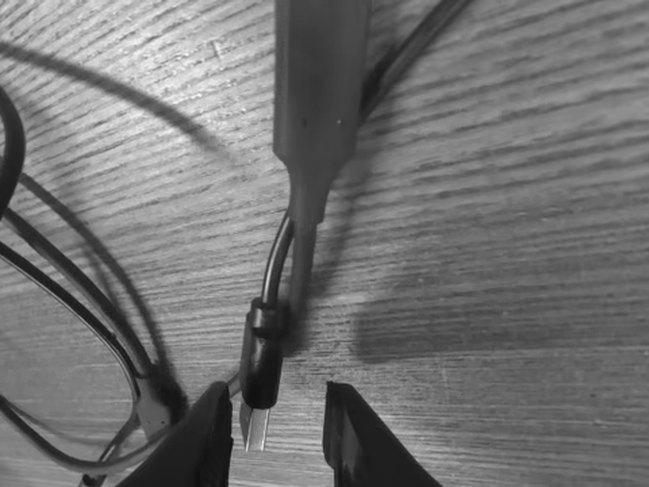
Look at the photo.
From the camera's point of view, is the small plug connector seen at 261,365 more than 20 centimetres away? No
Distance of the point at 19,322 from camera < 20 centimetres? Yes
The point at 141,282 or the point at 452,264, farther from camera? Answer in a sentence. Between the point at 141,282 and the point at 452,264, the object deeper in the scene is the point at 141,282.
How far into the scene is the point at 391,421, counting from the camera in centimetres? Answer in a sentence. In camera coordinates, the point at 391,421 has a depth of 11.2 centimetres.
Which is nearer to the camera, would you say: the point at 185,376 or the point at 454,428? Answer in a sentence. Checking the point at 185,376 against the point at 454,428, the one with less depth is the point at 454,428.
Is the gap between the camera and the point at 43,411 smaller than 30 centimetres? Yes
